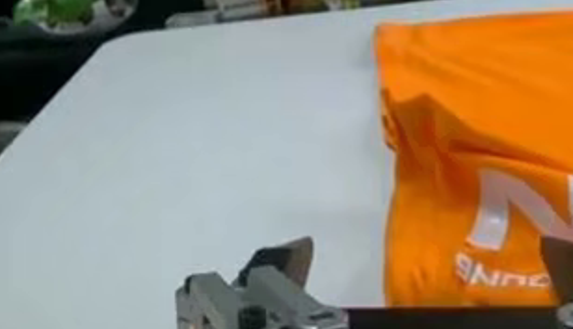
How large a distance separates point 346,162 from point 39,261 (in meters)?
0.153

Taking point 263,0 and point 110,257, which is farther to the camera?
point 263,0

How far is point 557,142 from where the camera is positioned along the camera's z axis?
0.312 metres

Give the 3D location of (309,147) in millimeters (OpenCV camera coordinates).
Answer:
(14, -10, 357)

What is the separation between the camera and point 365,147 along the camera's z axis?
0.345 m

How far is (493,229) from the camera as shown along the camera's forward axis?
0.865 ft

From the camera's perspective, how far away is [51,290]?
0.956ft

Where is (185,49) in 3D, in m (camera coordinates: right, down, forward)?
(-0.084, -0.099, 0.540)

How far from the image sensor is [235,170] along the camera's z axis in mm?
351

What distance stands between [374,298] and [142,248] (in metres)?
0.117

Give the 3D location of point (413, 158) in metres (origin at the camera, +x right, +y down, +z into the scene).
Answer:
(0.067, -0.003, 0.317)

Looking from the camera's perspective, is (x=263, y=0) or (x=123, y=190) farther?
(x=263, y=0)

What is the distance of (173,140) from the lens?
15.63 inches

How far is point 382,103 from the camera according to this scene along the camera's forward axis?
15.07 inches

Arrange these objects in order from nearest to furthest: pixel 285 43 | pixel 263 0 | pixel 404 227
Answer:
pixel 404 227
pixel 285 43
pixel 263 0

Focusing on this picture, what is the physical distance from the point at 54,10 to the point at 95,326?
153.9 cm

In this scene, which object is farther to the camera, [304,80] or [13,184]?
[304,80]

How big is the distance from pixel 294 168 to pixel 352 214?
5.9 centimetres

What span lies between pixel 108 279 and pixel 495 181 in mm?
177

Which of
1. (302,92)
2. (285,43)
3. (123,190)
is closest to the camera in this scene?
(123,190)

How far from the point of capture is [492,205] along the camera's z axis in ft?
0.898

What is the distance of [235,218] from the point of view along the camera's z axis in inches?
12.23

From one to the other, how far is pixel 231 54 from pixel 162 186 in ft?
0.623
